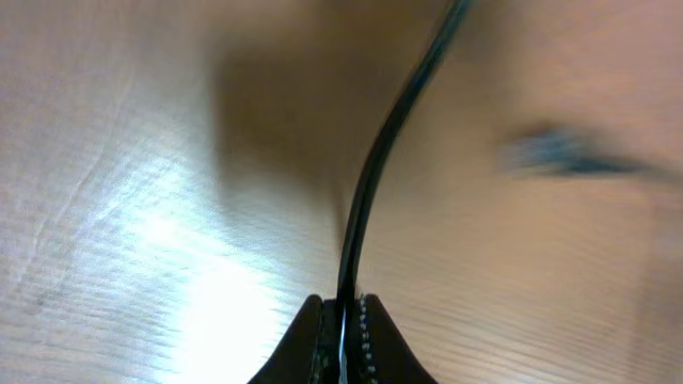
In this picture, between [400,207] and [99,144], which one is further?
[400,207]

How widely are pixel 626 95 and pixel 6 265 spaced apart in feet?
0.62

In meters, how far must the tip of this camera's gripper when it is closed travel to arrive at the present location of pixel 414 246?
0.03

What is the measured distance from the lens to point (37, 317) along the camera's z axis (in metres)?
0.10

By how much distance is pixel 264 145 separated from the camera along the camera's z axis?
9.4 cm

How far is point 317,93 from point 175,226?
5.5 cm

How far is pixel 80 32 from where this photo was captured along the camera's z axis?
0.257 feet

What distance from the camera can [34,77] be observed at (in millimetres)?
80

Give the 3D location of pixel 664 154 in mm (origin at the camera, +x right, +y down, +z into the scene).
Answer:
(109, -13, 117)

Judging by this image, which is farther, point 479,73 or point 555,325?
point 555,325

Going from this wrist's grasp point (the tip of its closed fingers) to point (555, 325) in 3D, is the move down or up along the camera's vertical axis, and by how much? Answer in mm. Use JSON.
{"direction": "down", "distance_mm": 20}

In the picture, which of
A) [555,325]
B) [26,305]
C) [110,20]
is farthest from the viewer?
[555,325]

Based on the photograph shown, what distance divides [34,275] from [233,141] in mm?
69

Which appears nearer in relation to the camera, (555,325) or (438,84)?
(438,84)

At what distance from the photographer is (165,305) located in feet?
0.35

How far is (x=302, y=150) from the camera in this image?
0.10m

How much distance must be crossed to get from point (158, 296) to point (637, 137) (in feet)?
0.53

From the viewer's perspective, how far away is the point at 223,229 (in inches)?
3.97

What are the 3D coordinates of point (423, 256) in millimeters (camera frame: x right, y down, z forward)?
(26, 21, 115)

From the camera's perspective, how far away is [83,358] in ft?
0.36

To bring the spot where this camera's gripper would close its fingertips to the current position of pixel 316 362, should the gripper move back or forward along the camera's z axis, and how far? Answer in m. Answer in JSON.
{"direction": "back", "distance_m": 0.029}

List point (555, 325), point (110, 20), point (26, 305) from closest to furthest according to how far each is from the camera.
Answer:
point (110, 20), point (26, 305), point (555, 325)

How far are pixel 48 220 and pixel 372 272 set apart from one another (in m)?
0.09

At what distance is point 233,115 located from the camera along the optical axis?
9.0cm

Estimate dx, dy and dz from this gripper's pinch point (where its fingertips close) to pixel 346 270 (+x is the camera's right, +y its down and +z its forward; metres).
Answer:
(0.002, -0.009, 0.013)

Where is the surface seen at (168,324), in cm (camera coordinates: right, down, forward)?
(-5.6, 4.2, 10.9)

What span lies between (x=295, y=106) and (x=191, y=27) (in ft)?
0.10
